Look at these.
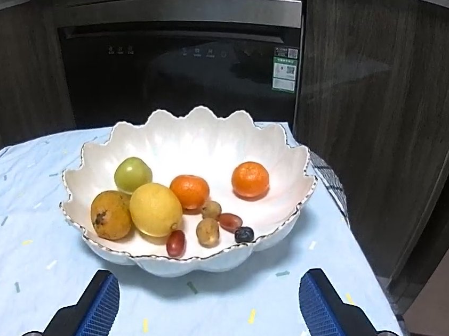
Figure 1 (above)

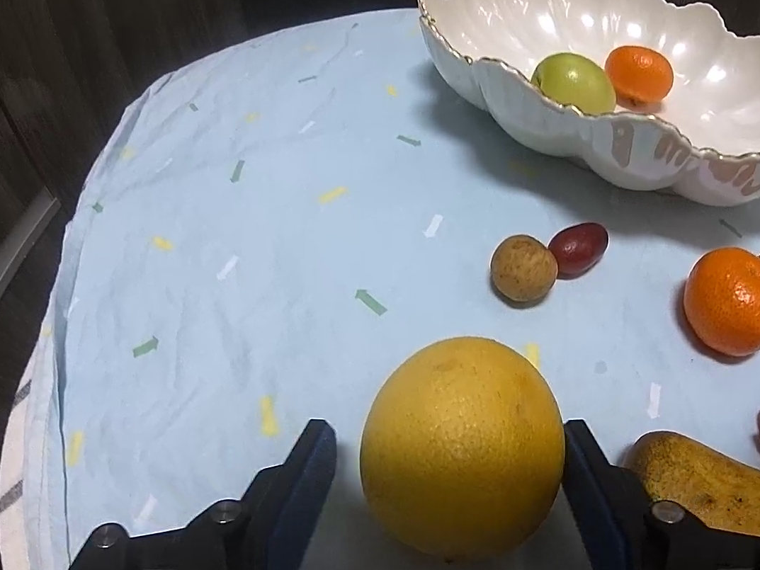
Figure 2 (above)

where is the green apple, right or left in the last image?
right

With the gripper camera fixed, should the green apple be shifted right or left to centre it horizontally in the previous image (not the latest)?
right

